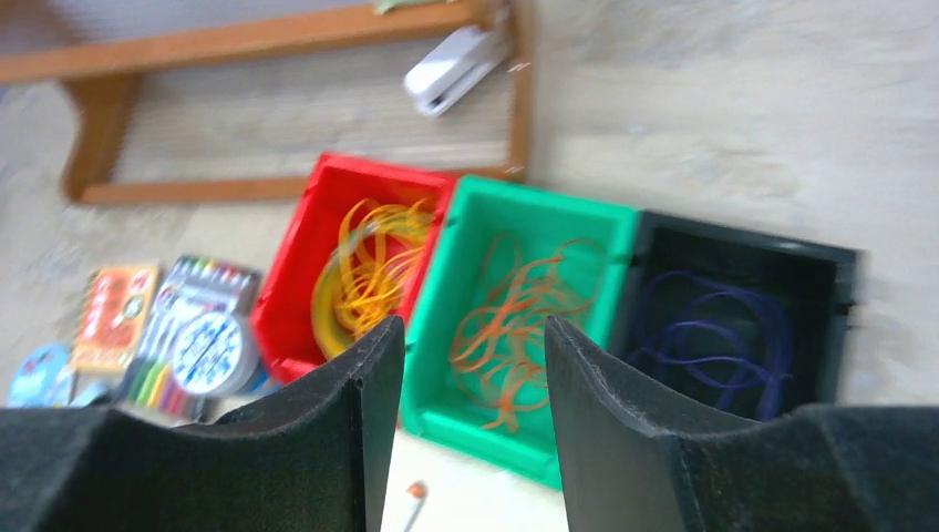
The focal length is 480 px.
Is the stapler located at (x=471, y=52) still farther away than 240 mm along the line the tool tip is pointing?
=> yes
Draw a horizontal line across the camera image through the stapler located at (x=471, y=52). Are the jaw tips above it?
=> no
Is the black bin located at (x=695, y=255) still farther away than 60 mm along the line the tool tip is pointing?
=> yes
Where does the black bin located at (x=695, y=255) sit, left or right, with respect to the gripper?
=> right
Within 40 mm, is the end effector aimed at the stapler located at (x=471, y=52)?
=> no
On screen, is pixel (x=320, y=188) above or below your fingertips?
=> above
